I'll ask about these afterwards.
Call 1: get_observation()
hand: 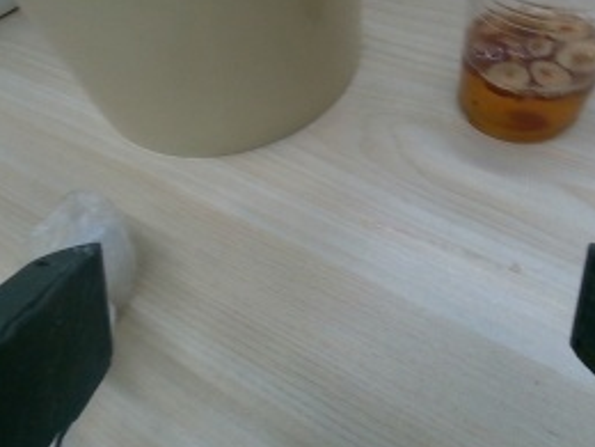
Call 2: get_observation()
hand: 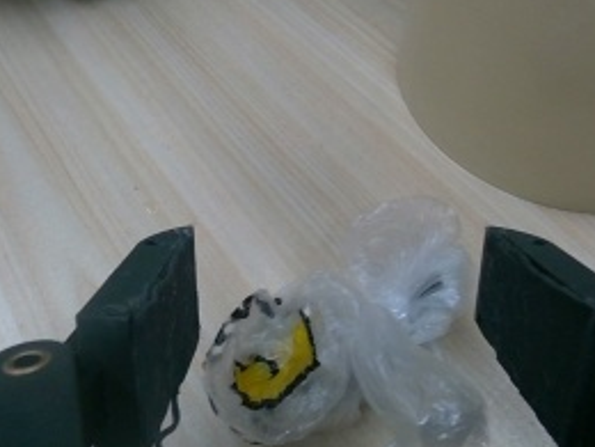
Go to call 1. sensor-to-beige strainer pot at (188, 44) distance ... 167 millimeters
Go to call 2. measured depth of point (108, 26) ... 226 millimeters
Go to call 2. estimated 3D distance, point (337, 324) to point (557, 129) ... 95 millimeters
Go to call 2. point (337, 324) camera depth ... 122 millimeters
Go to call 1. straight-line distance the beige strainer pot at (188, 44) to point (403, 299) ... 112 millimeters
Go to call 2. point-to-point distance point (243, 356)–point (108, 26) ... 181 millimeters
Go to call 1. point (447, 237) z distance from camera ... 178 millimeters
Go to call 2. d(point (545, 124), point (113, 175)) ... 148 millimeters
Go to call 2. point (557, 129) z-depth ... 154 millimeters
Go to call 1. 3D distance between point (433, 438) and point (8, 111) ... 244 millimeters
